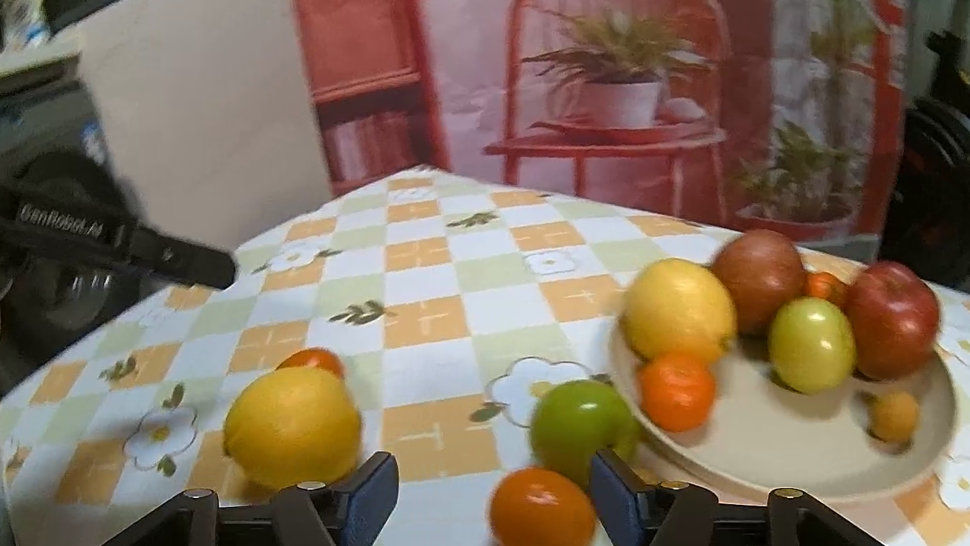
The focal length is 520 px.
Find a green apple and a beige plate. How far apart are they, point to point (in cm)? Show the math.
Green apple: pixel (581, 416), depth ≈ 19.6 cm
Beige plate: pixel (767, 435), depth ≈ 22.1 cm
Gap in the image plane ≈ 9.8 cm
Depth gap = 22.1 − 19.6 = 2.5 cm
Total distance = √(gap in the image plane² + depth gap²) = √(9.8² + 2.5²) = 10.1 cm
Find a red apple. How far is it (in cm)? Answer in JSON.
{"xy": [891, 306], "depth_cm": 20.5}
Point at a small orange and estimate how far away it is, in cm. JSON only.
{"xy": [678, 385], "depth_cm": 21.8}
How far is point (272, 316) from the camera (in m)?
0.37
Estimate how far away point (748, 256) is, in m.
0.26
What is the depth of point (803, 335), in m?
0.22
